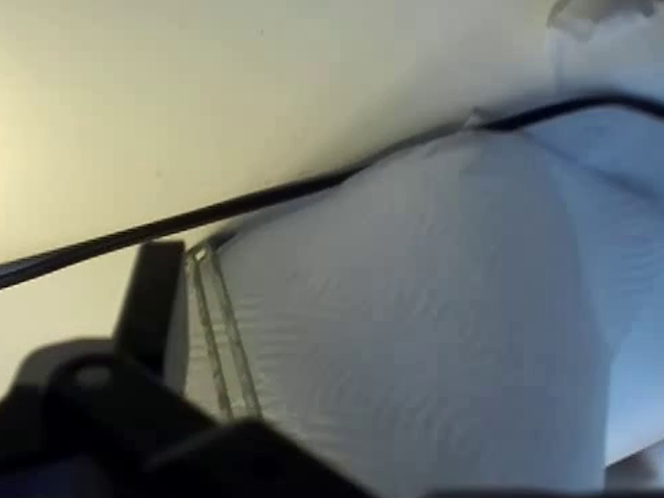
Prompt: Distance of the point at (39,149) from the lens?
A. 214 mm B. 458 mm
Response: B

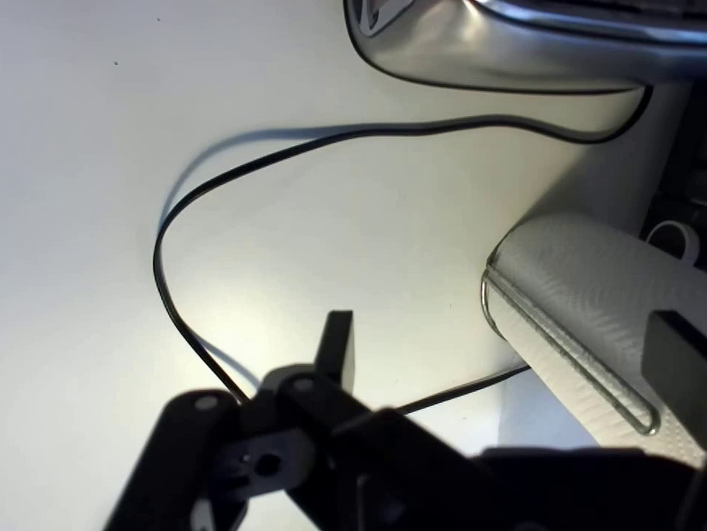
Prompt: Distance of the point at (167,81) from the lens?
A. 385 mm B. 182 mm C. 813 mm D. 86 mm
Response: A

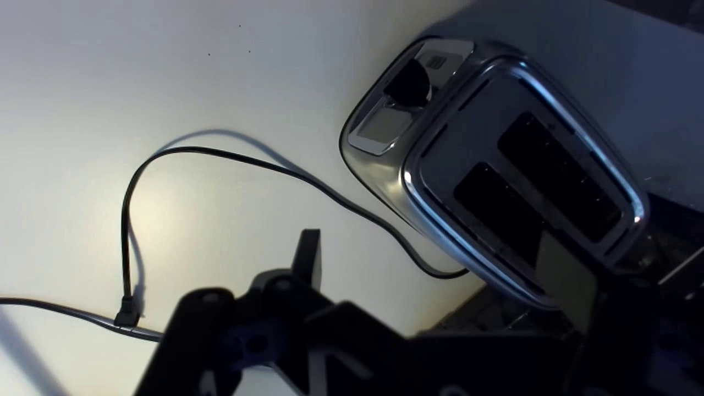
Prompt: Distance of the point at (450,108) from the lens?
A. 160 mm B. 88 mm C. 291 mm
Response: C

